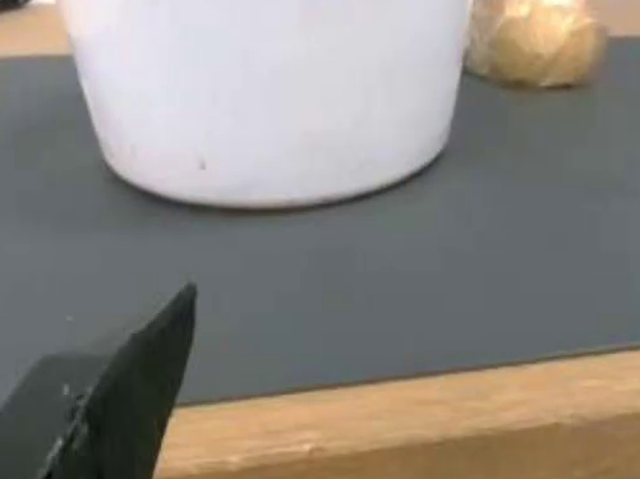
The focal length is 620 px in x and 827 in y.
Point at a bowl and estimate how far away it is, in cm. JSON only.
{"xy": [268, 41], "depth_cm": 24.8}
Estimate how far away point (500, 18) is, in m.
0.43
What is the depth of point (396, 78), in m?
0.28
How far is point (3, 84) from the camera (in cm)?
44.5
